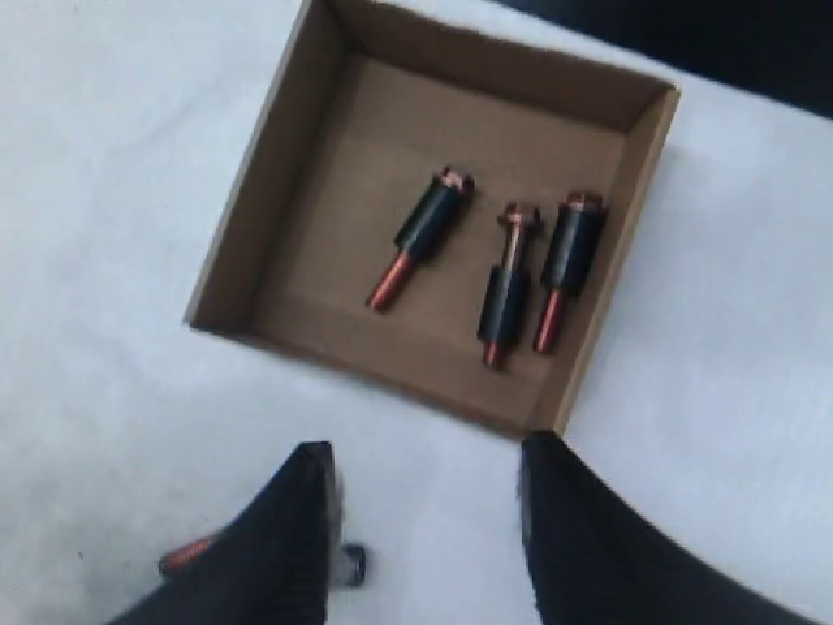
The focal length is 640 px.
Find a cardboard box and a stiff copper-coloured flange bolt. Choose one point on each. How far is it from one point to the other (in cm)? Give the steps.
Cardboard box: pixel (385, 94), depth ≈ 29.6 cm
Stiff copper-coloured flange bolt: pixel (508, 293), depth ≈ 27.3 cm
Difference across the image ≈ 10.6 cm
Depth difference = 29.6 - 27.3 = 2.3 cm
Distance = sqrt(difference across the image^2 + depth difference^2) = sqrt(10.6^2 + 2.3^2) = 10.8 cm
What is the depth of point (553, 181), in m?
0.29
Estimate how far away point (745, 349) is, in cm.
27.3
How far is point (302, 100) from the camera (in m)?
0.27
